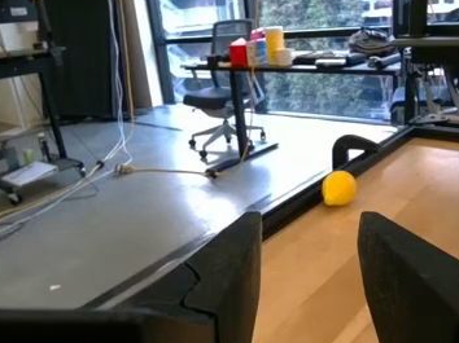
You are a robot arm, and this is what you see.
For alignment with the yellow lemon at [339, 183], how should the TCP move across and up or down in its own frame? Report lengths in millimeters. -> 68 millimeters to the right, then 150 millimeters down
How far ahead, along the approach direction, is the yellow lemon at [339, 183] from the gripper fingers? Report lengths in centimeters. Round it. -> 39 centimeters
